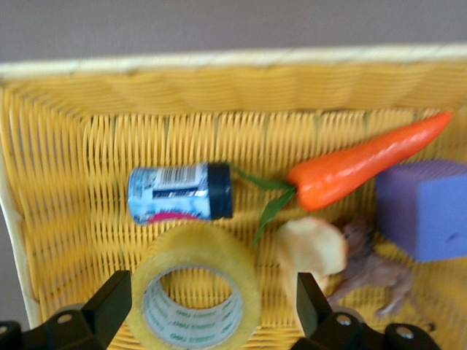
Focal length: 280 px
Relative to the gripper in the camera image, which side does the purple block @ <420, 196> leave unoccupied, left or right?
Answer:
left
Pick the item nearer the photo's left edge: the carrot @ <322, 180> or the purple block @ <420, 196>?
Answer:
the carrot
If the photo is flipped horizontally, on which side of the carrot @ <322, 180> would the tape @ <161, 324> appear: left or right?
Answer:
right
